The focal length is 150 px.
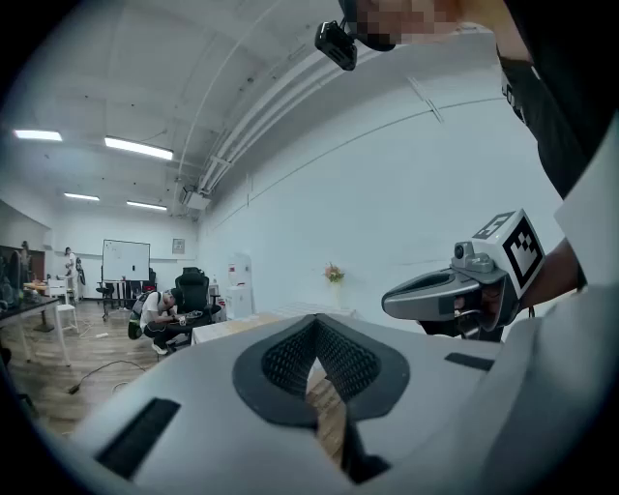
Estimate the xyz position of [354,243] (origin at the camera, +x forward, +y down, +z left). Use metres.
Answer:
(1.076, -0.018, -0.325)

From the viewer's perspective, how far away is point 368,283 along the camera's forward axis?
38.56 inches

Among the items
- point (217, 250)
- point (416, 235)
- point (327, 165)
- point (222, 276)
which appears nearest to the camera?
point (416, 235)

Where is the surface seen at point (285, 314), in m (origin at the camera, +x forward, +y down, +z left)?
(1.008, 0.509, 0.186)

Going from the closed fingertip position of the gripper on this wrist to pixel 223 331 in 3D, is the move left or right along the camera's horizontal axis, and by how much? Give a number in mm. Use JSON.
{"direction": "left", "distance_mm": 508}

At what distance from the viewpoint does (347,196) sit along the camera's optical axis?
1132 mm

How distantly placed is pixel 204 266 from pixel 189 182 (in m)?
2.434

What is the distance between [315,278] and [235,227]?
6.311ft

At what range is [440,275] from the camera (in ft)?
0.509

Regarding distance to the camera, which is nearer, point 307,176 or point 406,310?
point 406,310

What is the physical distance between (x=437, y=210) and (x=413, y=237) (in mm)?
232

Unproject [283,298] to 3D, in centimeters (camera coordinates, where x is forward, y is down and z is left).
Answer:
(151.8, 57.2, 29.6)

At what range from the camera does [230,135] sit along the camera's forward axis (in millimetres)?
1476

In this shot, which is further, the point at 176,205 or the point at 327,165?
the point at 176,205

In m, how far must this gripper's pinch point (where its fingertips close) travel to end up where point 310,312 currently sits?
1.010

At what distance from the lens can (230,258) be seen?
1916mm

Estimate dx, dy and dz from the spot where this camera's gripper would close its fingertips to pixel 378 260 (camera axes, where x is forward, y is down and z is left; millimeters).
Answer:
(841, 50, -455)

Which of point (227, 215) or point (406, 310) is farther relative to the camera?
point (227, 215)

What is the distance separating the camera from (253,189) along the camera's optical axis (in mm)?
2130

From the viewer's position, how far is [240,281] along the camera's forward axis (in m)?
1.913

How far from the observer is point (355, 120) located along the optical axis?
1098 millimetres

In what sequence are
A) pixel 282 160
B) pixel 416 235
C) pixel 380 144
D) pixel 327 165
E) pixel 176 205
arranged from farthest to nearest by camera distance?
pixel 176 205 → pixel 282 160 → pixel 327 165 → pixel 380 144 → pixel 416 235

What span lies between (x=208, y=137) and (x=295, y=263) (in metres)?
3.012

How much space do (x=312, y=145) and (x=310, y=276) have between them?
1375 mm

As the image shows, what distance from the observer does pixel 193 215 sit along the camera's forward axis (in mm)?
4456

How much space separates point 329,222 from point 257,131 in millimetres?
1526

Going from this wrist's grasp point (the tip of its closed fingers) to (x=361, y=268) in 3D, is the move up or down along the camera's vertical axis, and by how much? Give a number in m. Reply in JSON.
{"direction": "down", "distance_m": 0.112}
